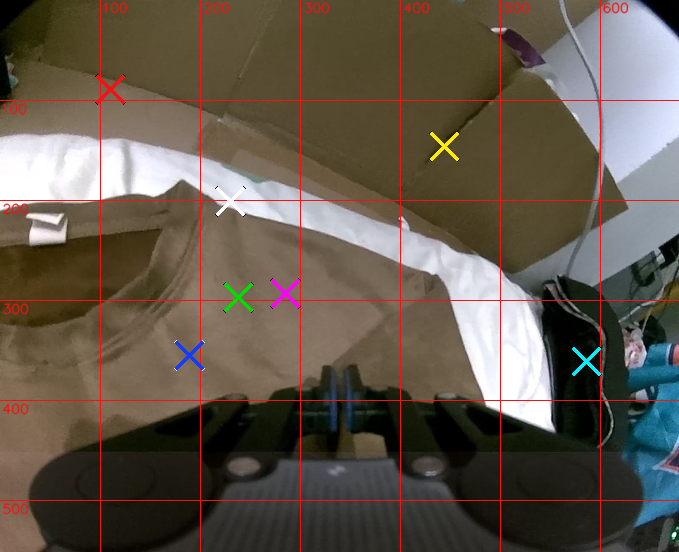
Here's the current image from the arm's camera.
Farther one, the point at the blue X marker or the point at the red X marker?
the point at the red X marker

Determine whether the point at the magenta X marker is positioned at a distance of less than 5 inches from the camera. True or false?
false

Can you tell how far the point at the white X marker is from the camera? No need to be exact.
8 inches

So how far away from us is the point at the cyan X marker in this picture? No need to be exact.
11 inches

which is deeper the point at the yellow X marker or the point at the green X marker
the point at the yellow X marker

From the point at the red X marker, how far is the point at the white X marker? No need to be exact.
9 inches

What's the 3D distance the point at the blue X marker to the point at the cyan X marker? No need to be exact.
15 inches

